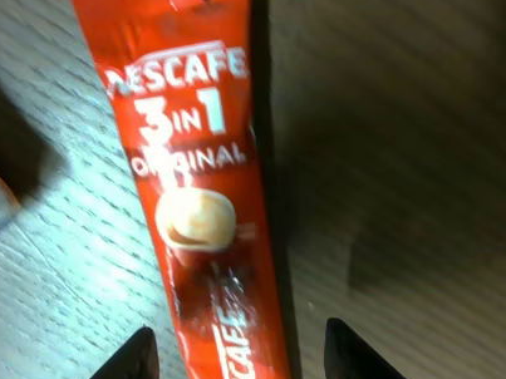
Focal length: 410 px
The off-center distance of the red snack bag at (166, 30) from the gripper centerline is 1.2 cm to the left.
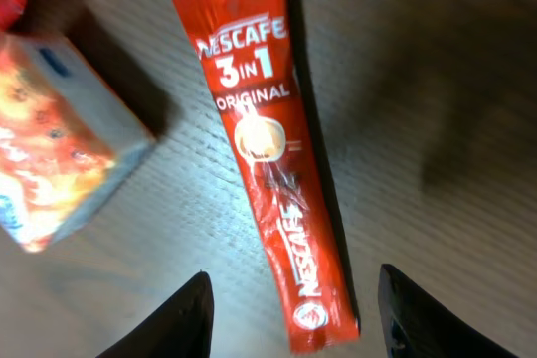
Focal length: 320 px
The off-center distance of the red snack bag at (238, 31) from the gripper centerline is 1.4 cm to the left.
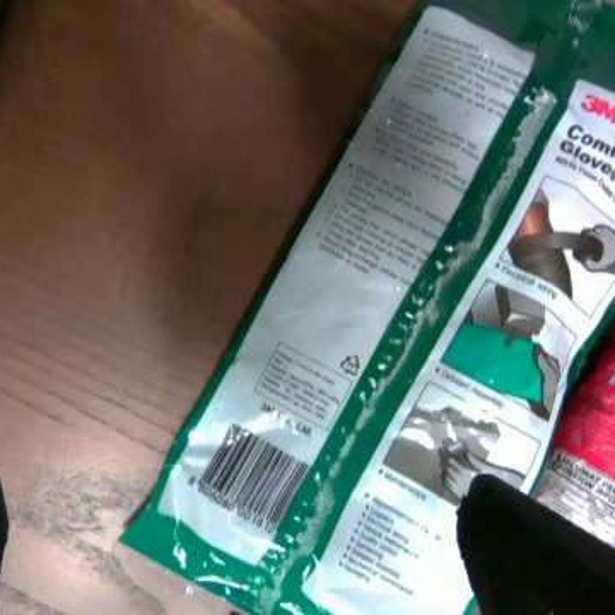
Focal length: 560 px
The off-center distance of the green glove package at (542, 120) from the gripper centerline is 12.9 cm to the right.
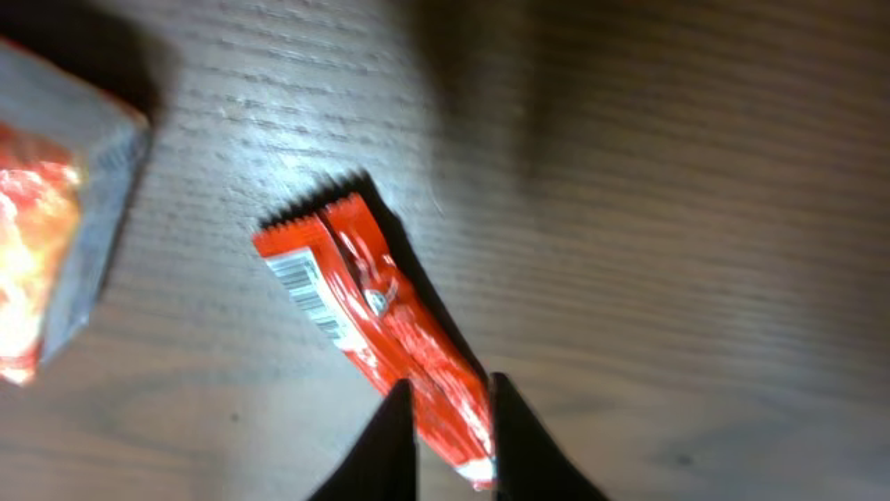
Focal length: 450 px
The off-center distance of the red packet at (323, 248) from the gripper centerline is 3.0 cm to the left.
